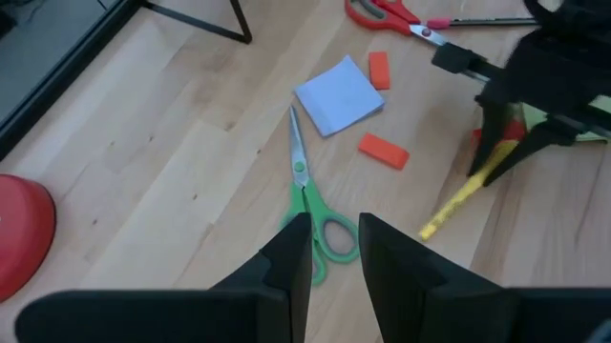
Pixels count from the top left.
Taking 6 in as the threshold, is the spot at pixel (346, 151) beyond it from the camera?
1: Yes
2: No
1
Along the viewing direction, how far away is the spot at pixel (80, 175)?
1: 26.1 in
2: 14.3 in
2
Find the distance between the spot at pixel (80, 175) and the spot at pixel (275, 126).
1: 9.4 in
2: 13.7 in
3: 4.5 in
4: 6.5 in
1
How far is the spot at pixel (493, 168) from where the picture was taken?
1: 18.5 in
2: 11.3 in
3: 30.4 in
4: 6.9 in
2
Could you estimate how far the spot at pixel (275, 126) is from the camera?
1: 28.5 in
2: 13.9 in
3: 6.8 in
2
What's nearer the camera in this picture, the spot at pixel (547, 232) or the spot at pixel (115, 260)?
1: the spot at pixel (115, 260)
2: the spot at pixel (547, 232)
2
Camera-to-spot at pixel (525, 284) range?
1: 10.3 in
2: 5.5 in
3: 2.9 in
1
